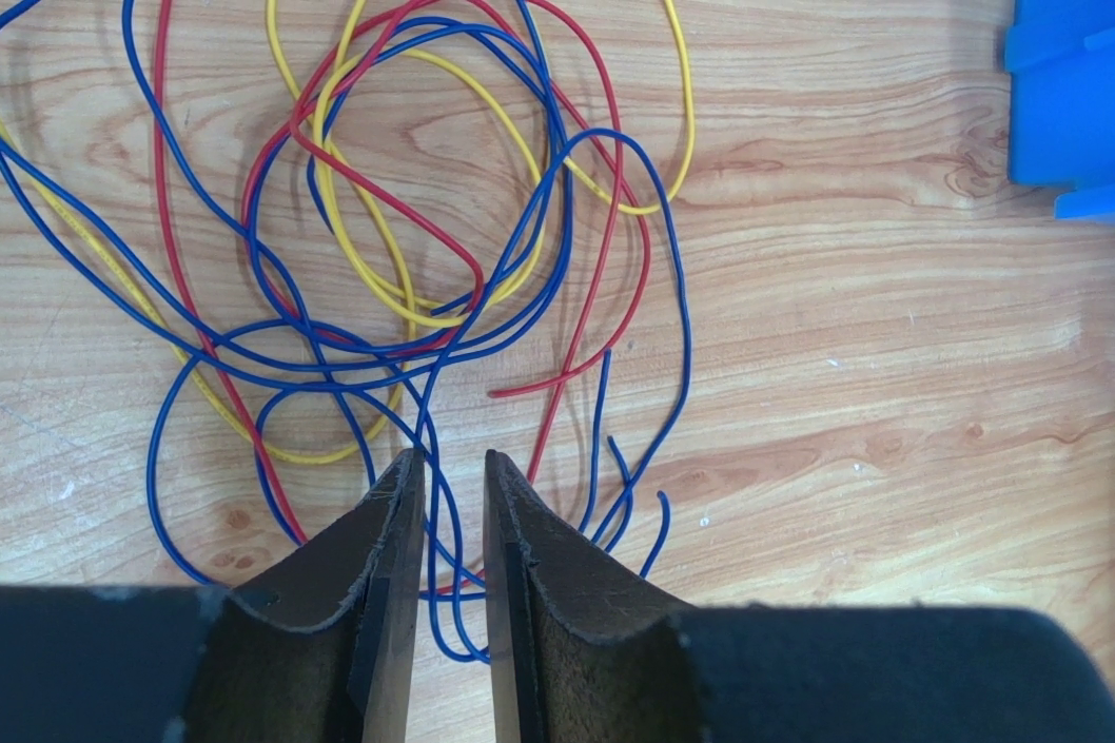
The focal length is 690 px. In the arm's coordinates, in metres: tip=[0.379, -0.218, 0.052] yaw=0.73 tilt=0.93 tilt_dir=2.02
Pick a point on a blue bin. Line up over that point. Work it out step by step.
Blue bin: at (1062, 45)
Where the gripper would land: (402, 454)
Offset right in the image ≈ 0.229 m
Offset up in the image ≈ 0.140 m
Image right, in the arm's axes = (cos(yaw), sin(yaw)) = (cos(0.73), sin(0.73)) = (0.745, 0.667)
Image up, in the arm's axes = (-sin(yaw), cos(yaw)) = (-0.667, 0.745)
Move = offset right × image right + offset up × image up = 0.229 × (0.745, 0.667) + 0.140 × (-0.667, 0.745) = (0.077, 0.257) m
Goal = tip + move = (0.379, -0.218) + (0.077, 0.257) = (0.456, 0.039) m
Length of the move = √(0.077² + 0.257²) = 0.268 m
Lined up before moving (within 0.02 m)? 0.268 ≥ 0.02, so no
